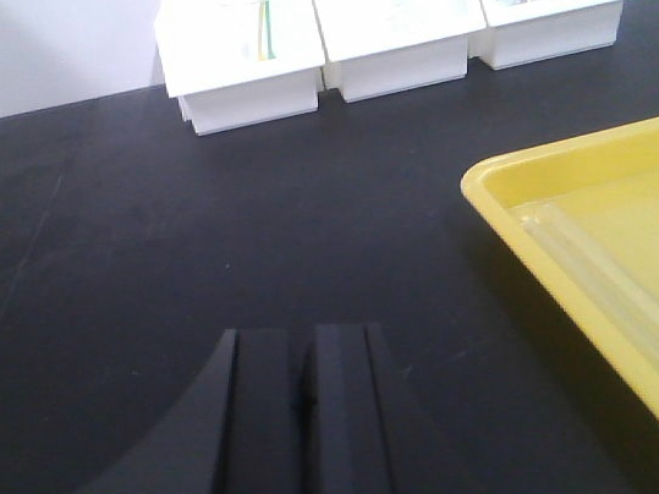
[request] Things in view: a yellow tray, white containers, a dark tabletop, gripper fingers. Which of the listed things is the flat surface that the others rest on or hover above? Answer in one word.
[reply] Tabletop
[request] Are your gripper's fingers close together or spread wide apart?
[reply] Close together
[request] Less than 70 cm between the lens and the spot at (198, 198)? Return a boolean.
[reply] true
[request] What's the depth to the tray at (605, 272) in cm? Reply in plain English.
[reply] It's roughly 35.7 cm from the lens.
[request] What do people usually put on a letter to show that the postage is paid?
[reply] A stamp
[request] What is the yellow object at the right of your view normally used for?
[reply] It is normally used for holding or carrying things.
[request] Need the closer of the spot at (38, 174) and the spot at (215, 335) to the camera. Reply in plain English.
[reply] I'd say the spot at (215, 335).
